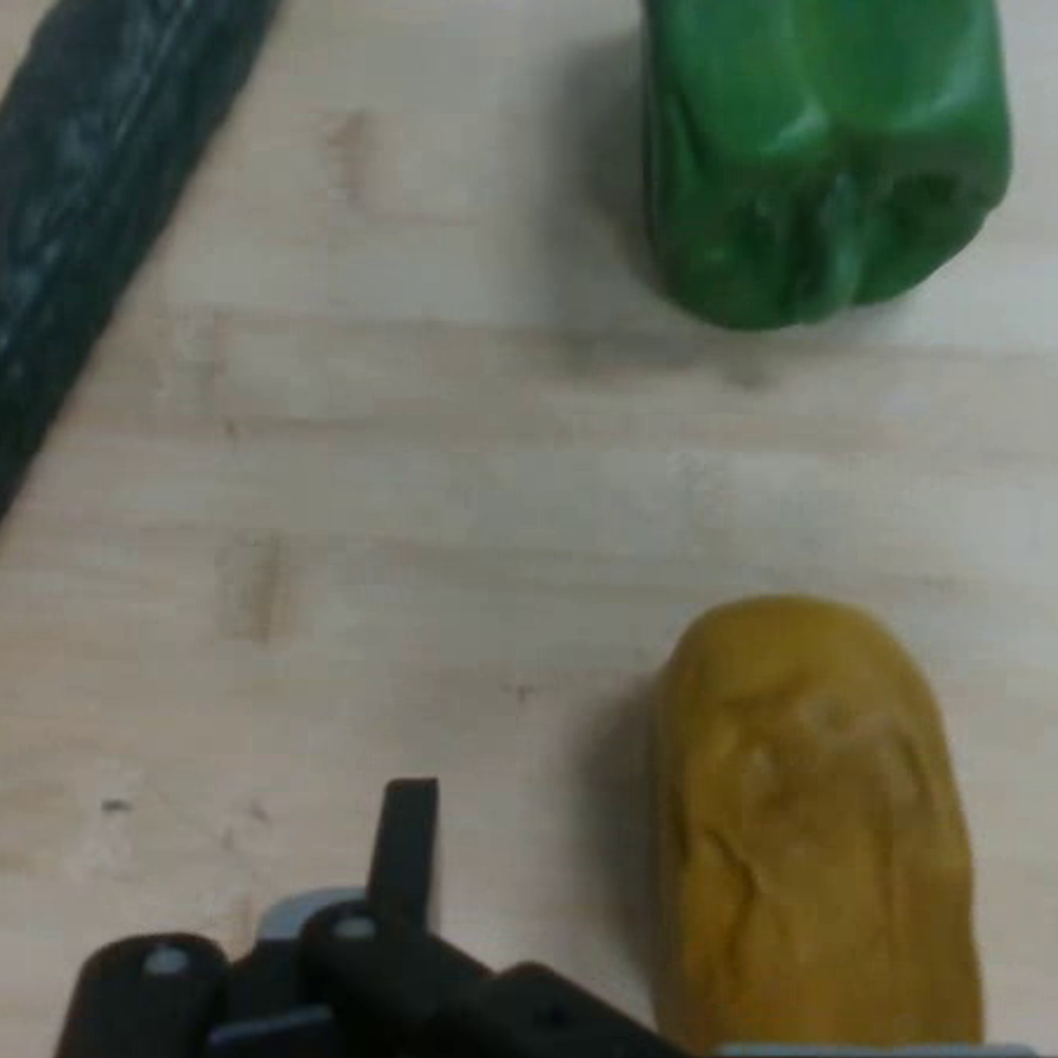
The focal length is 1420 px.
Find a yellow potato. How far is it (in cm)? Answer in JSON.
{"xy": [814, 814], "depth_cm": 21.4}
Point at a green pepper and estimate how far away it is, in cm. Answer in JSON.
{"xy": [823, 144], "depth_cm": 23.4}
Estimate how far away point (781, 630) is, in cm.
23.1
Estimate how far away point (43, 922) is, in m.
0.270
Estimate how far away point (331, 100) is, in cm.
30.2
